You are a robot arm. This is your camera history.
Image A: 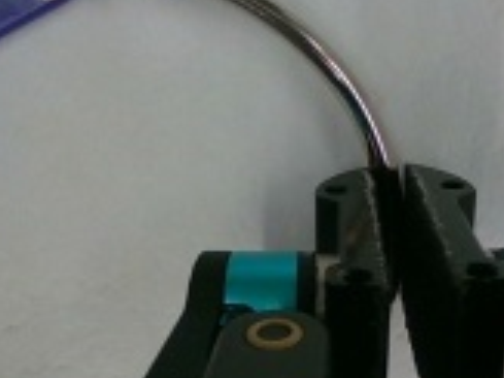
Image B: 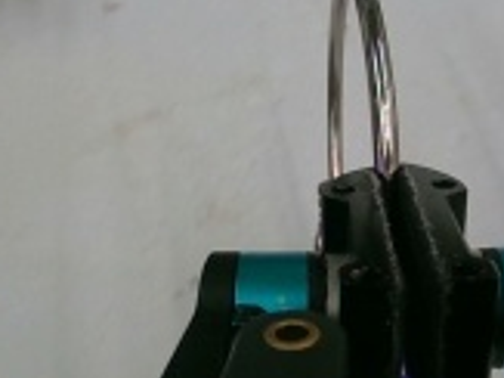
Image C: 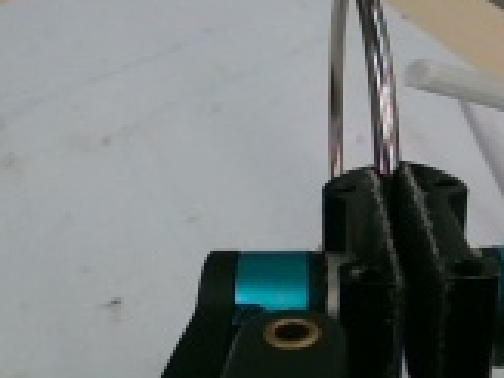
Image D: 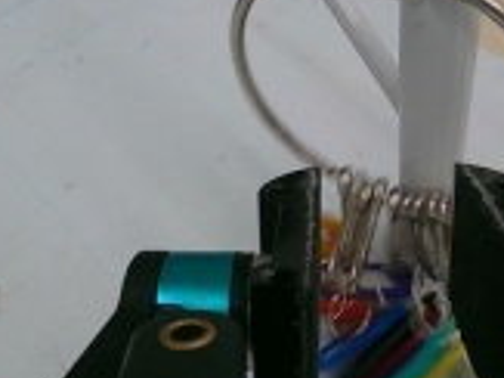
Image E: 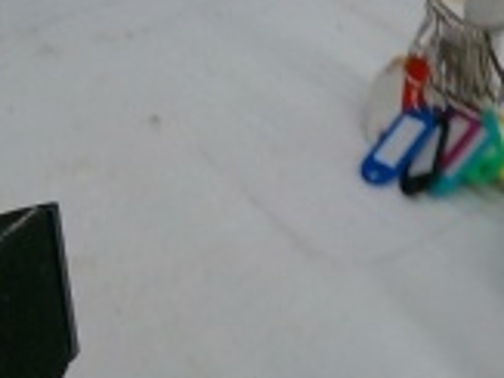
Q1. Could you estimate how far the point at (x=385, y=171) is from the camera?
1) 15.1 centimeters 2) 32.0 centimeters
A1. 2

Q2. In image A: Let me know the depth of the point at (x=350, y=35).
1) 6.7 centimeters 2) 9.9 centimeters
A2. 2

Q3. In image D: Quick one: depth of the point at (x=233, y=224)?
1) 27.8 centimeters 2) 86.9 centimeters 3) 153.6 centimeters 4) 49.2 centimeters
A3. 1

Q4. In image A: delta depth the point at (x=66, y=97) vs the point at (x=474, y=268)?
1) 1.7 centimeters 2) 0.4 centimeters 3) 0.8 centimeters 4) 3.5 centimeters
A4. 4

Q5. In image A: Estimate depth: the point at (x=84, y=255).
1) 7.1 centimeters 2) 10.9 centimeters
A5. 2

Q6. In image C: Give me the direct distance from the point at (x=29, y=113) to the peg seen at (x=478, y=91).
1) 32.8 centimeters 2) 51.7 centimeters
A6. 1

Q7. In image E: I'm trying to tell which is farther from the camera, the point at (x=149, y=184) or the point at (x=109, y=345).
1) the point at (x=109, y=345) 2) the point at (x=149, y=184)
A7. 2

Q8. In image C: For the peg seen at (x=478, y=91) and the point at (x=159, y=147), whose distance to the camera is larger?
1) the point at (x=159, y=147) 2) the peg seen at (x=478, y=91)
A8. 1

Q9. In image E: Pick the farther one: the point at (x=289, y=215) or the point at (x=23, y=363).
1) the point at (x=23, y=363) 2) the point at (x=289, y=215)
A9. 2

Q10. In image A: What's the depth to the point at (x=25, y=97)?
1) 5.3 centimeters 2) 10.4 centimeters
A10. 2

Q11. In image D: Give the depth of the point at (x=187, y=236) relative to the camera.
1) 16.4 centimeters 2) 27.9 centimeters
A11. 2

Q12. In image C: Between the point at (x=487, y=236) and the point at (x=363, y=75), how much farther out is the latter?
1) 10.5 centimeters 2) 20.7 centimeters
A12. 1

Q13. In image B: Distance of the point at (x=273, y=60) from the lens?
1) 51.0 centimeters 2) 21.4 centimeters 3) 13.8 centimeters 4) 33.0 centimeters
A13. 4

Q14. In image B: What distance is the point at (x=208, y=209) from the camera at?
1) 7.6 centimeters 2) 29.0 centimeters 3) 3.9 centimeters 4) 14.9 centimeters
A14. 2

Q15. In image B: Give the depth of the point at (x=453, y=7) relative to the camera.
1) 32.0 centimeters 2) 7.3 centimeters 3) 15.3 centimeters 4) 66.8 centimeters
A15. 1

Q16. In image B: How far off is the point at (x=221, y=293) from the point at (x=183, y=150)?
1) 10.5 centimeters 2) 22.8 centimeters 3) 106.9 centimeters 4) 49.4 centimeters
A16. 2

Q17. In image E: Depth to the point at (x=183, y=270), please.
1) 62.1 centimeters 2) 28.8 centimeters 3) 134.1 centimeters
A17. 2

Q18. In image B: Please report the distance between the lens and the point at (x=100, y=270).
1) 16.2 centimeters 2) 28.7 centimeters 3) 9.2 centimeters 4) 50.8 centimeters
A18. 2

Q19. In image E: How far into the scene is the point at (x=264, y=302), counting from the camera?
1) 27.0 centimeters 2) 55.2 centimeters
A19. 1

